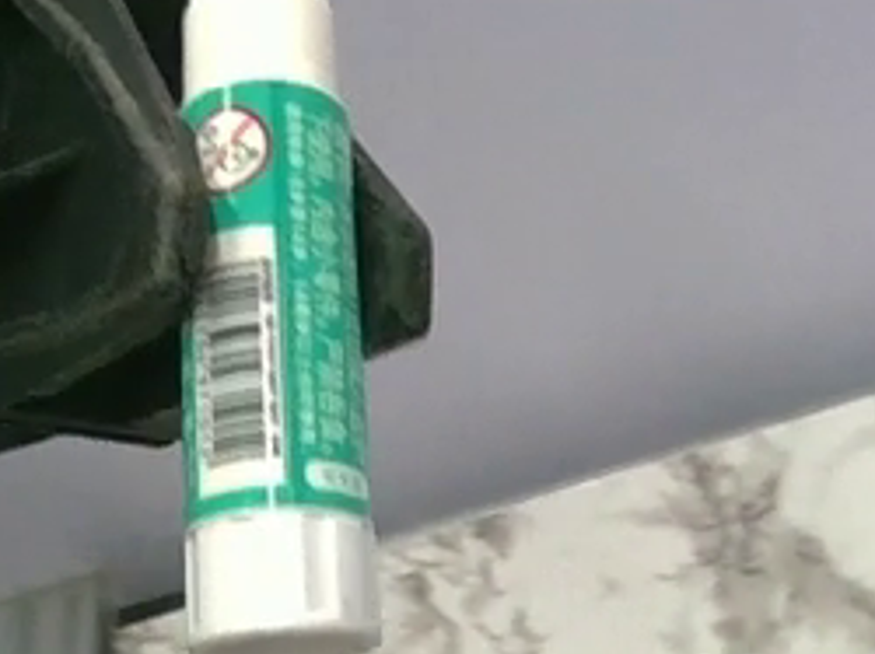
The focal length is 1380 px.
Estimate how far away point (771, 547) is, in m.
0.71
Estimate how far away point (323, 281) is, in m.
0.14
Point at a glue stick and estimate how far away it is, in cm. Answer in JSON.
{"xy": [281, 543], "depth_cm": 13.3}
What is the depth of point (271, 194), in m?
0.14
